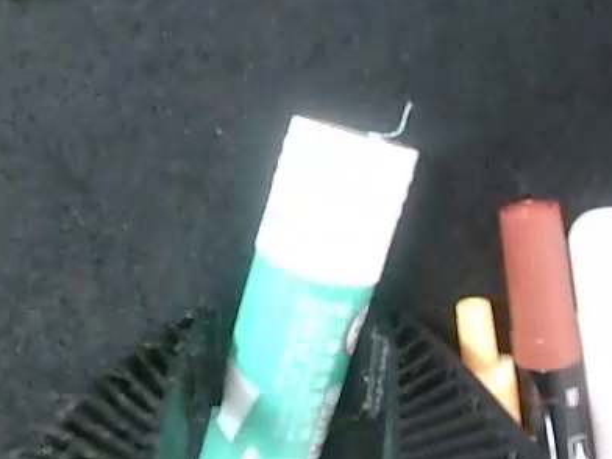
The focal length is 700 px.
the orange pen near 480,345 z distance from camera: 12.0 cm
the brown-capped pen near 540,284 depth estimate: 11.2 cm
the spot at pixel 423,441 camera range: 9.4 cm
the spot at pixel 611,11 camera depth: 11.8 cm
the spot at pixel 611,24 range from camera: 11.8 cm
estimated depth of the spot at pixel 188,216: 13.5 cm
the spot at pixel 600,366 camera distance: 11.2 cm
the spot at pixel 222,203 camera depth: 13.4 cm
